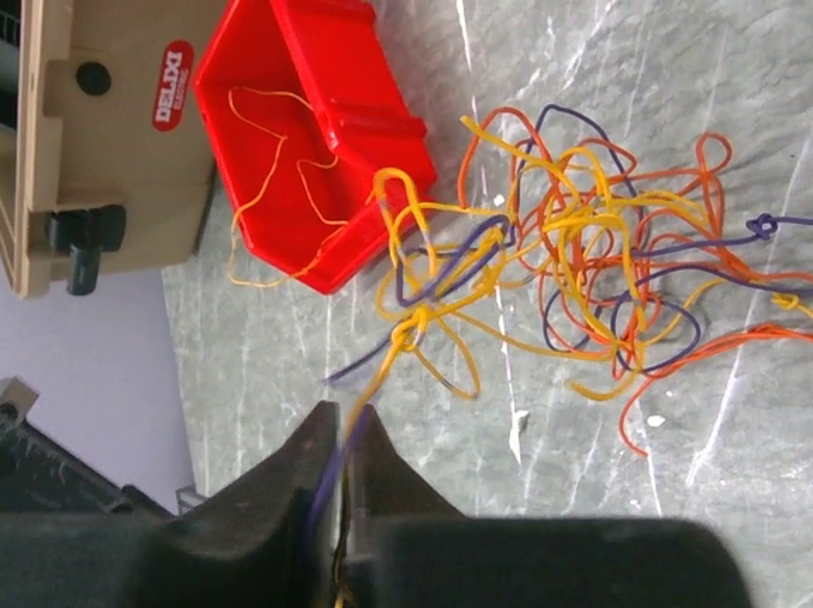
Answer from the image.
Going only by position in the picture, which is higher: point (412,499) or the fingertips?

the fingertips

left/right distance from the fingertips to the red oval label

left 0.142 m

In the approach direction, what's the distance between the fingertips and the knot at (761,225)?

0.109 m

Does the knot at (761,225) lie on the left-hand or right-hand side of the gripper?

right

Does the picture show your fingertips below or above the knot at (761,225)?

below

